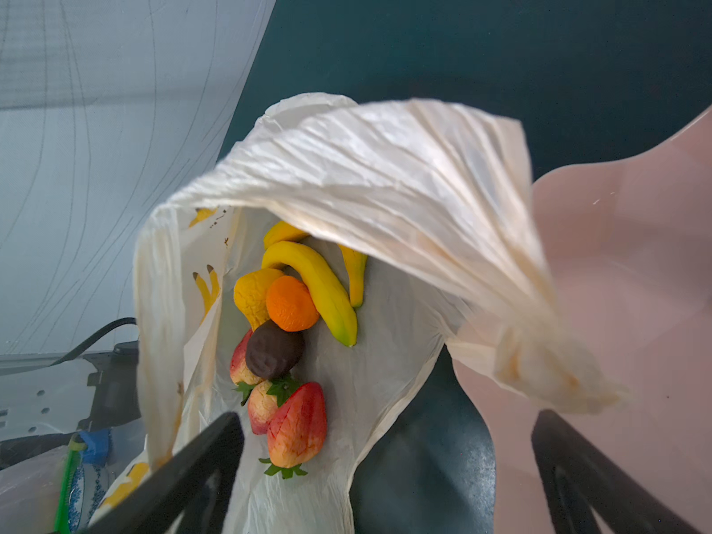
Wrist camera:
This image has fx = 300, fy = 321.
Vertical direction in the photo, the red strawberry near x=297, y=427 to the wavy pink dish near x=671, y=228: up.
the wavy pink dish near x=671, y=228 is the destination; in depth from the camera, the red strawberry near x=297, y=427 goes closer
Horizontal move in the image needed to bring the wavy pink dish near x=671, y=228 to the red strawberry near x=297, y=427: left.
